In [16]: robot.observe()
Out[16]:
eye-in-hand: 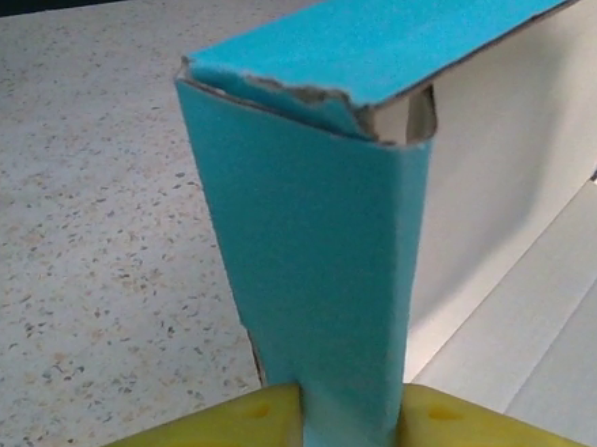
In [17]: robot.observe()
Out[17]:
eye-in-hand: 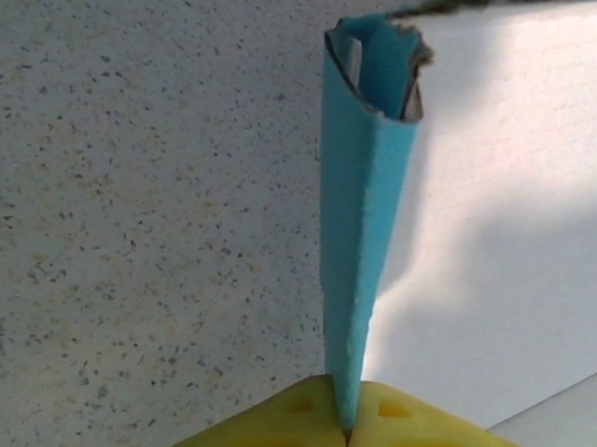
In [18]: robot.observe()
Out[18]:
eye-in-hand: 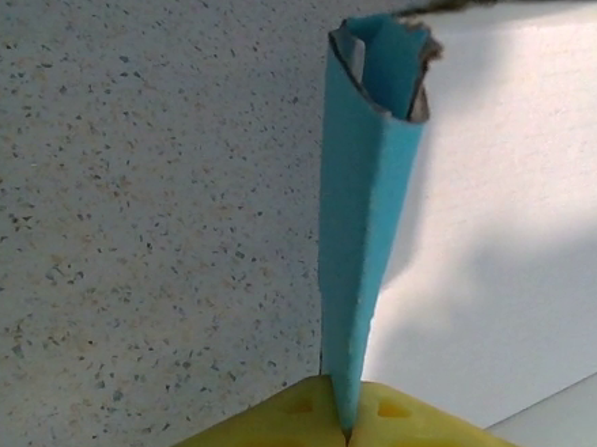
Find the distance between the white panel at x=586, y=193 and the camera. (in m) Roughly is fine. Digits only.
0.12

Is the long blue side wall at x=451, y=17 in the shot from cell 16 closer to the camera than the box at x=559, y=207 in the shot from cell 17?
yes

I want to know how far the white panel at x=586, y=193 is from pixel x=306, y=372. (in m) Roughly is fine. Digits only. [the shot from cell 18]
0.16

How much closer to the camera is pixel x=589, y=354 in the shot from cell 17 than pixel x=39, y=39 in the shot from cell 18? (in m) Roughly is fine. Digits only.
0.06

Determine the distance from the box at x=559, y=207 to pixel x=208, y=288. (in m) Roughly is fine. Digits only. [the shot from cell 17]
0.16

